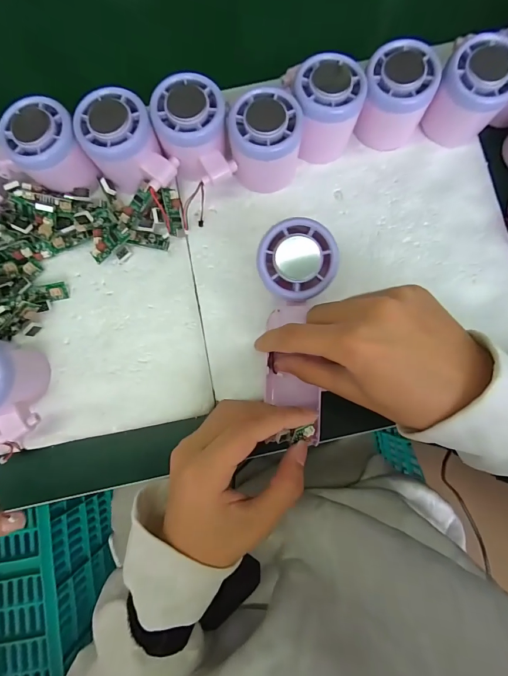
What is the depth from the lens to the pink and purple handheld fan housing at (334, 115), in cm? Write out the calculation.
Edges: (326, 52), (326, 163)
Actual span across the line of sight ≈ 9.0 cm
Span in pixels = 163 - 52 = 111 px
Focal length ≈ 340 px
Distance from the camera = focal length · actual span / span in pixels = 340 · 9.0 / 111 = 27.6 cm
